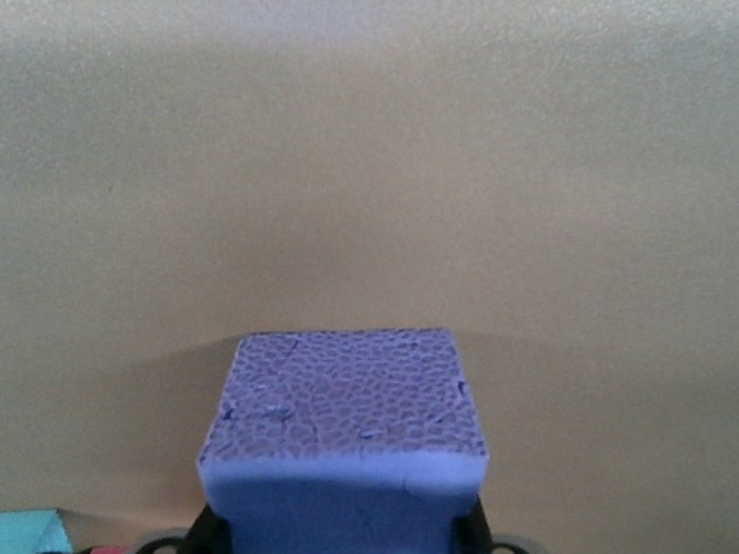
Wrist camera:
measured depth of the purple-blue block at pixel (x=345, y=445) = 0.126 m
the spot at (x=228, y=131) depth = 0.152 m
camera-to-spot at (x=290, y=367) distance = 0.156 m
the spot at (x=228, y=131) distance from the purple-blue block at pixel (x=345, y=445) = 0.082 m
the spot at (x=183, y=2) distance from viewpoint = 0.140 m
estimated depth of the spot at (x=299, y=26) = 0.142 m
